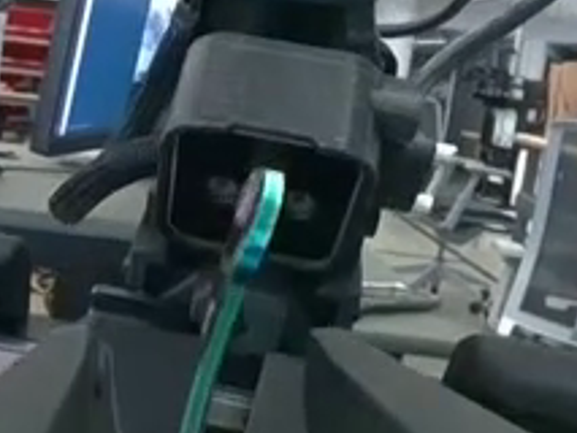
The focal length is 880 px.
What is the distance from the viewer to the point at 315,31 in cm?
25.2

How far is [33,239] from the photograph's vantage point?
2.800 feet

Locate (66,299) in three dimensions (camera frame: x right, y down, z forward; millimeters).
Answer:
(-225, 84, 865)

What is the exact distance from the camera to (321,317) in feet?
0.750

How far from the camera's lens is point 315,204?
211 mm

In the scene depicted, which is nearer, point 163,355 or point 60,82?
point 163,355

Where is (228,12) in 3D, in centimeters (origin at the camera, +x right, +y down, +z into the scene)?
(-1.8, -5.8, 24.9)

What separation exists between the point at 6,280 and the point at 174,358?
0.047 meters

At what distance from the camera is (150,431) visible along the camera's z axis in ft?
0.620

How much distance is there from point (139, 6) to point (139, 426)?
70.4 centimetres

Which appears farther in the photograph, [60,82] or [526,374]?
[60,82]

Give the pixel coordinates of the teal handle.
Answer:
[228,326]

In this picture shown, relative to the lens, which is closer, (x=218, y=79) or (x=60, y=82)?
(x=218, y=79)

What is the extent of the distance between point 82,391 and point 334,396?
0.027 m

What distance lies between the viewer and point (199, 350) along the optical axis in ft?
0.660

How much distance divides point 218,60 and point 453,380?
94 mm

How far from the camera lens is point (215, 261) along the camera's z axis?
22.2 centimetres

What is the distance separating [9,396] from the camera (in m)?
0.080
